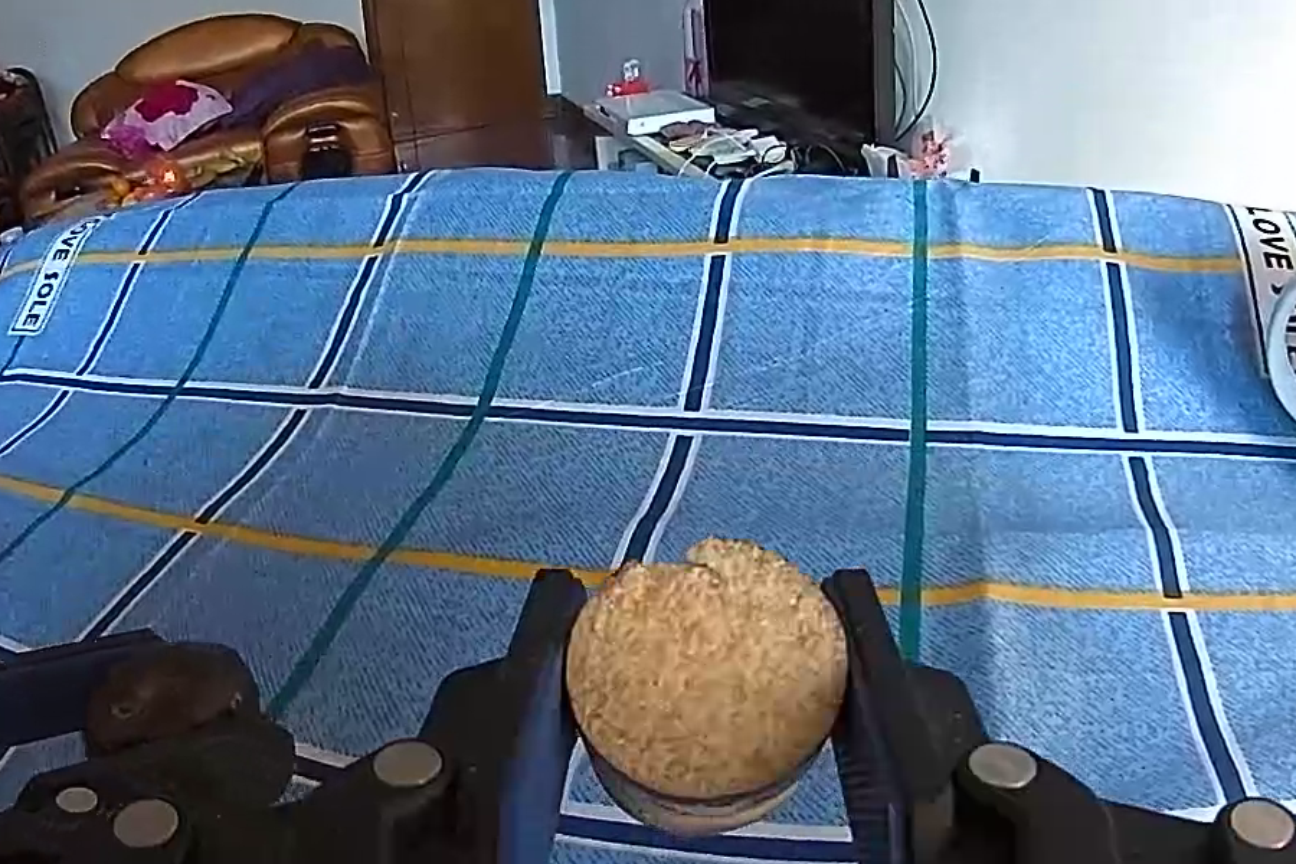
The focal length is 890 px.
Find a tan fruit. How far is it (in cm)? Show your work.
Location: (703, 680)
Endpoints: (577, 731), (847, 641)
Apparent size = sqrt((847 - 577)^2 + (731 - 641)^2) = 285 px
Actual size ≈ 3.3 cm
Depth = focal length * actual size / apparent size = 890 * 3.3 / 285 = 10.3 cm
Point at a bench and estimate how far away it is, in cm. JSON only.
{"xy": [974, 356], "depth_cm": 30.9}
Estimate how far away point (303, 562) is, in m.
0.26
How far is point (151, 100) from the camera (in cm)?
298.2
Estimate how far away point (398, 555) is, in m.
0.26
